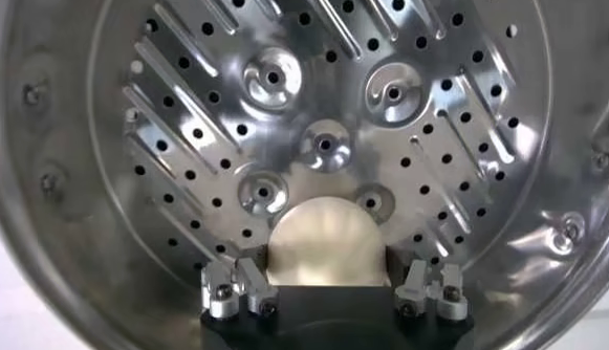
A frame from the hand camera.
**Question:** Estimate the real-world distance between the surface at (472,250) and the surface at (458,157). A rough figure will do. Write numbers in words.
**Answer:** seven centimetres

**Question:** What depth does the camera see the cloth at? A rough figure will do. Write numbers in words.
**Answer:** not in view

**Question:** In this picture, how far from the camera is the surface at (101,88)? A rough figure will do. Write numbers in words.
**Answer:** nineteen centimetres

**Question:** Locate a cream-white bun with one point.
**Answer:** (325,245)

